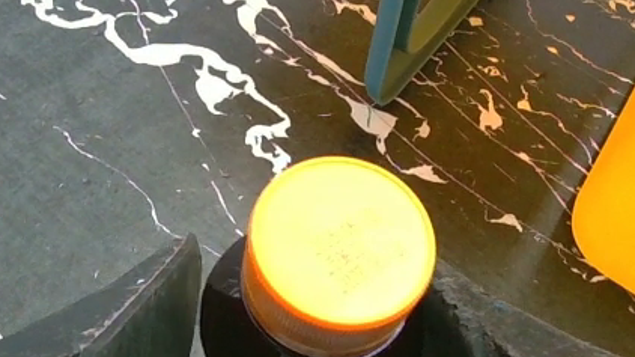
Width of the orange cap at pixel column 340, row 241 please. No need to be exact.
About 3 centimeters, judging by the image.
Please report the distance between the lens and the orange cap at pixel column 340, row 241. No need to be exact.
Roughly 9 centimeters from the viewpoint.
